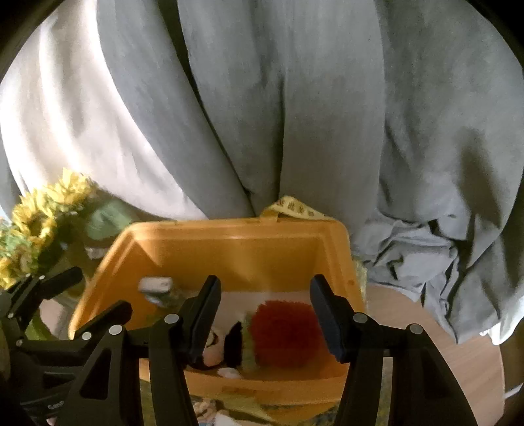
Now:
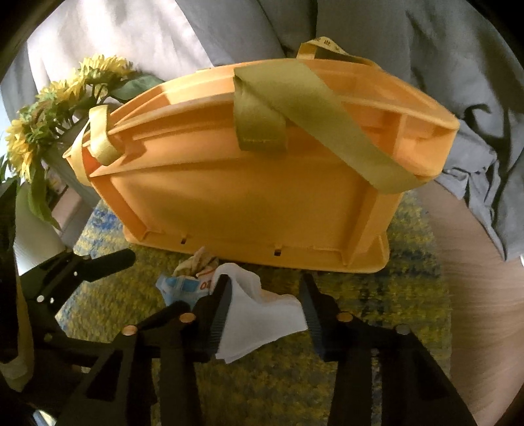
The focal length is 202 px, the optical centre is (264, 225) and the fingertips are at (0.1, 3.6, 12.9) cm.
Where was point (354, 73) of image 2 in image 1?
[316, 232]
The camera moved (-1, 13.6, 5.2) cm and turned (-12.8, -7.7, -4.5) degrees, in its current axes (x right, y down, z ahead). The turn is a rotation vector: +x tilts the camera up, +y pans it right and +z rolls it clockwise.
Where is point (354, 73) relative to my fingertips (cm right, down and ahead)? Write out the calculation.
Match in image 1: (316, 232)
Lens distortion: too large to triangulate
Depth ≈ 16.1 cm
Right of the camera ≈ 10.1 cm
Down from the camera ≈ -17.0 cm
Offset = (right, down, depth) - fingertips = (10.1, -17.0, 16.1) - (0.1, 3.6, 12.9) = (10.0, -20.6, 3.2) cm
Between the fingers? no
